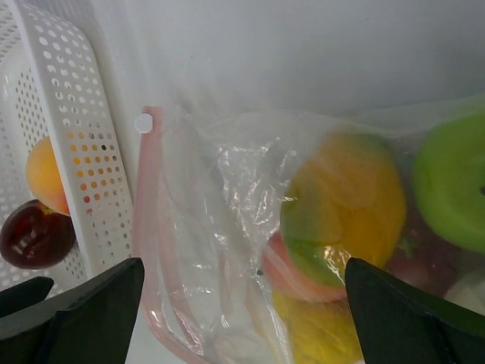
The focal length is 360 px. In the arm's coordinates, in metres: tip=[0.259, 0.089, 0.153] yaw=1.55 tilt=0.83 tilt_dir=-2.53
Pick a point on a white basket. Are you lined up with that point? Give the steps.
White basket: pixel (36, 49)
Where the gripper would land if it went straight down: (297, 237)
Gap right in the image ≈ -0.234 m
Gap up in the image ≈ 0.124 m
Image right, in the arm's axes = (cos(yaw), sin(yaw)) = (cos(1.55), sin(1.55)) = (0.021, 1.000)
Image up, in the arm's axes = (-sin(yaw), cos(yaw)) = (-1.000, 0.021)
Move = gap right × image right + gap up × image up = -0.234 × (0.021, 1.000) + 0.124 × (-1.000, 0.021) = (-0.129, -0.231) m
Goal = tip + move = (0.259, 0.089) + (-0.129, -0.231) = (0.130, -0.142) m
Length of the move = √((-0.129)² + (-0.231)²) = 0.265 m
Lined up (within 0.02 m)? 0.265 ≥ 0.02, so no
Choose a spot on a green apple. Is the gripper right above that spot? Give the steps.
Green apple: pixel (473, 179)
Where the gripper would land if it went straight down: (297, 237)
Gap right in the image ≈ 0.077 m
Gap up in the image ≈ 0.034 m
Image right, in the arm's axes = (cos(yaw), sin(yaw)) = (cos(1.55), sin(1.55)) = (0.021, 1.000)
Image up, in the arm's axes = (-sin(yaw), cos(yaw)) = (-1.000, 0.021)
Move = gap right × image right + gap up × image up = 0.077 × (0.021, 1.000) + 0.034 × (-1.000, 0.021) = (-0.032, 0.078) m
Goal = tip + move = (0.259, 0.089) + (-0.032, 0.078) = (0.227, 0.167) m
Length of the move = √((-0.032)² + 0.078²) = 0.084 m
Lined up (within 0.02 m)? 0.084 ≥ 0.02, so no
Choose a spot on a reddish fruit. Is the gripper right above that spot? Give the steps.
Reddish fruit: pixel (37, 236)
Where the gripper would land if it went straight down: (297, 237)
Gap right in the image ≈ -0.323 m
Gap up in the image ≈ -0.053 m
Image right, in the arm's axes = (cos(yaw), sin(yaw)) = (cos(1.55), sin(1.55)) = (0.021, 1.000)
Image up, in the arm's axes = (-sin(yaw), cos(yaw)) = (-1.000, 0.021)
Move = gap right × image right + gap up × image up = -0.323 × (0.021, 1.000) + (-0.053) × (-1.000, 0.021) = (0.046, -0.324) m
Goal = tip + move = (0.259, 0.089) + (0.046, -0.324) = (0.305, -0.235) m
Length of the move = √(0.046² + (-0.324)²) = 0.327 m
Lined up (within 0.02 m)? 0.327 ≥ 0.02, so no
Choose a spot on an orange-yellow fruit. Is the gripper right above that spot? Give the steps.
Orange-yellow fruit: pixel (44, 179)
Where the gripper would land if it went straight down: (297, 237)
Gap right in the image ≈ -0.249 m
Gap up in the image ≈ 0.018 m
Image right, in the arm's axes = (cos(yaw), sin(yaw)) = (cos(1.55), sin(1.55)) = (0.021, 1.000)
Image up, in the arm's axes = (-sin(yaw), cos(yaw)) = (-1.000, 0.021)
Move = gap right × image right + gap up × image up = -0.249 × (0.021, 1.000) + 0.018 × (-1.000, 0.021) = (-0.023, -0.249) m
Goal = tip + move = (0.259, 0.089) + (-0.023, -0.249) = (0.236, -0.160) m
Length of the move = √((-0.023)² + (-0.249)²) = 0.250 m
Lined up (within 0.02 m)? 0.250 ≥ 0.02, so no
